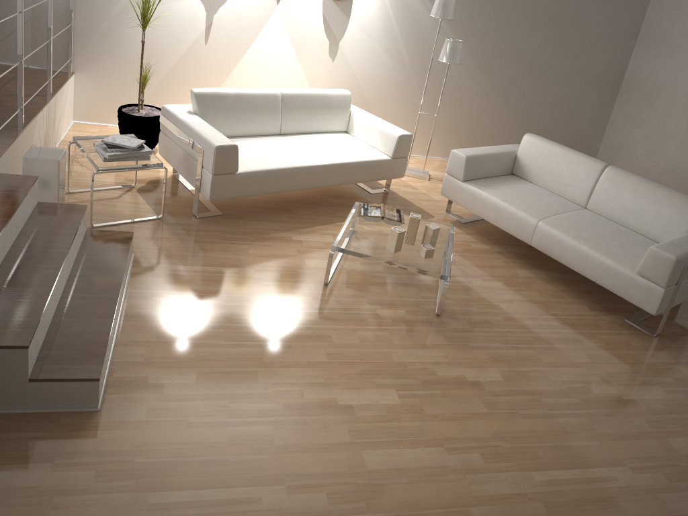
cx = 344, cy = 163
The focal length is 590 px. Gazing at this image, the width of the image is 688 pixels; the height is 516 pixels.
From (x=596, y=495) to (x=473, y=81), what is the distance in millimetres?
4241

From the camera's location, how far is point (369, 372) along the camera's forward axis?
2.82 metres

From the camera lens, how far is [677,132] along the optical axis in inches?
221

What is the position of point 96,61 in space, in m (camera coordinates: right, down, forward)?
(-2.17, -0.90, 5.15)

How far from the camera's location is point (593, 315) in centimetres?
371

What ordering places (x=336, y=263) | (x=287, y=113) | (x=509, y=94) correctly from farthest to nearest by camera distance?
(x=509, y=94)
(x=287, y=113)
(x=336, y=263)

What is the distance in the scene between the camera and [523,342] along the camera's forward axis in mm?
3285

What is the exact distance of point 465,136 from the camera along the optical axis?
621 cm

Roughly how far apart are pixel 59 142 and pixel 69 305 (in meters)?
2.51

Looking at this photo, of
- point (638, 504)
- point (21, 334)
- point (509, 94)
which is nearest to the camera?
point (21, 334)

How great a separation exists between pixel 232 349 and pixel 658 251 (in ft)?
8.05

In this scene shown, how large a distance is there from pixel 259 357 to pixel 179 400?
0.45 m

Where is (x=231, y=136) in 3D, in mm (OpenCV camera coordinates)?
(-852, -205, 4454)

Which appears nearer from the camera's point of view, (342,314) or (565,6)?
(342,314)

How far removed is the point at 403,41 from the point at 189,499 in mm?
4475

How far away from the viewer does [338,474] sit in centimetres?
224

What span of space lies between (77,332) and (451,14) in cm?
384

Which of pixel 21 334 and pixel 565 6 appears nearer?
pixel 21 334

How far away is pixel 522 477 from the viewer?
2385mm

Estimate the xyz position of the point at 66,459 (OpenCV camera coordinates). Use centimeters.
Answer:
(-98, 105, 209)

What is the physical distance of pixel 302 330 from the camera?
303cm

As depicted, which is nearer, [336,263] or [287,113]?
[336,263]

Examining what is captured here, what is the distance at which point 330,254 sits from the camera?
3.41m
